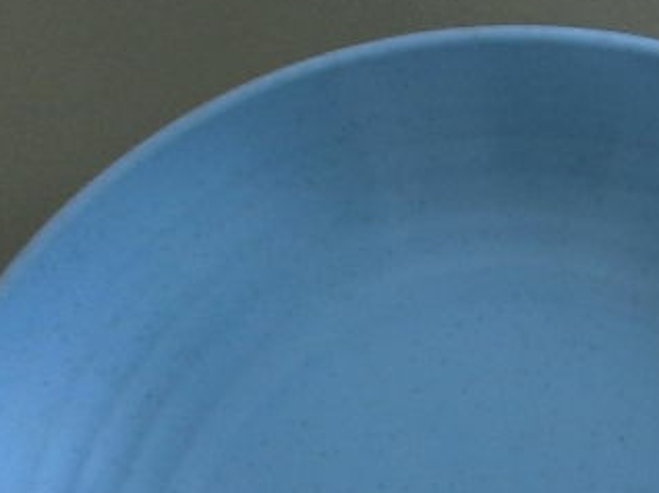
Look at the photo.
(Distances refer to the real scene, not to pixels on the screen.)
**Straight-line distance, pixel (276,67) to pixel (272,237)?**
3.6cm

**What distance separates pixel (272,237) from the camera?**
18.3cm

**Say the depth of pixel (177,79).**
20.1cm

**distance from camera to pixel (500,429)?**
17.7cm

